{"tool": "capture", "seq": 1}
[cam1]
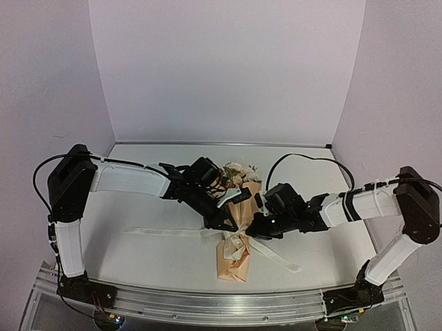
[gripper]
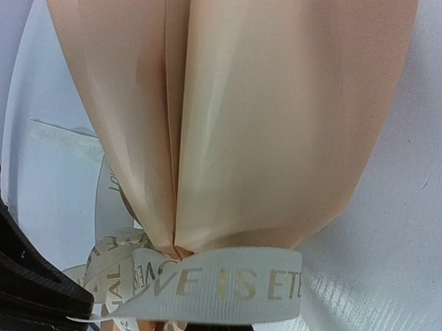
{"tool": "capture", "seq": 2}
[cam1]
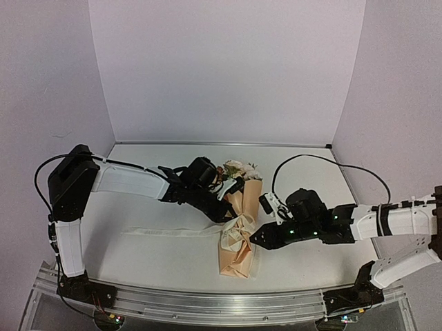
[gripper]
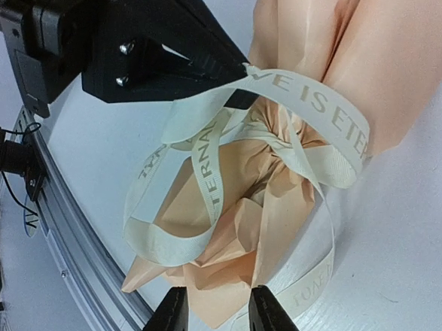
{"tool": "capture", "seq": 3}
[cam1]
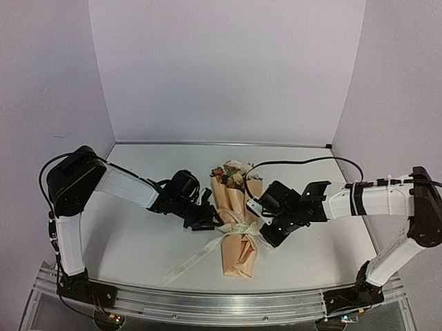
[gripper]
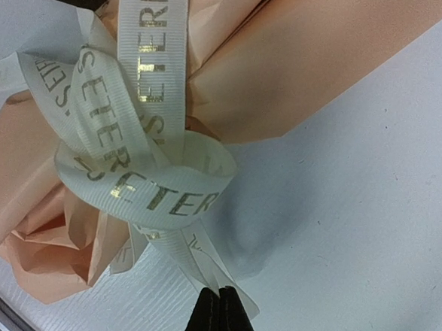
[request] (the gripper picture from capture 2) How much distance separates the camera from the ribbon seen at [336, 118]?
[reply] I'd say 10.4 cm.
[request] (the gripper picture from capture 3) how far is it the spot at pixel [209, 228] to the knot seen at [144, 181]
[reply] approx 9.5 cm
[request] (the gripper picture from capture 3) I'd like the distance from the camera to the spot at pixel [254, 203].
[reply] The spot at pixel [254, 203] sits about 15.9 cm away.
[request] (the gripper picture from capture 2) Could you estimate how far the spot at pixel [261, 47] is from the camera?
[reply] Somewhere near 15.1 cm.
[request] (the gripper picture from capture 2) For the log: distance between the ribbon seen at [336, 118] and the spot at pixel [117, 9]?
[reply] Straight line: 9.9 cm.
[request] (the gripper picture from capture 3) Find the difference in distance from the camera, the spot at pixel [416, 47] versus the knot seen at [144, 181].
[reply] Just about 10.3 cm.
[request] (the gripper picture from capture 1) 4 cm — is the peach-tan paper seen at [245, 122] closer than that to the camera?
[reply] nope
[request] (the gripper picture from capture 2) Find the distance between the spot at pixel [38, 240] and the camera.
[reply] 36.4 cm, roughly.
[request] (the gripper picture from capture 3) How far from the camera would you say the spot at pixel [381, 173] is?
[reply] It's 17.1 cm away.
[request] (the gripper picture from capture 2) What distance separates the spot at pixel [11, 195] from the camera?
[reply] The depth is 50.2 cm.
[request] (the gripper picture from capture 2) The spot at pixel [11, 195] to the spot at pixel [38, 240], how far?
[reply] Roughly 25.6 cm in a straight line.
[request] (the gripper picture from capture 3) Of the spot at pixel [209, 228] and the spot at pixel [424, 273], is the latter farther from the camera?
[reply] yep
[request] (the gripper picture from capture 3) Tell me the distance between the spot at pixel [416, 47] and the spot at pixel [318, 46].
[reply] Roughly 16.2 cm in a straight line.
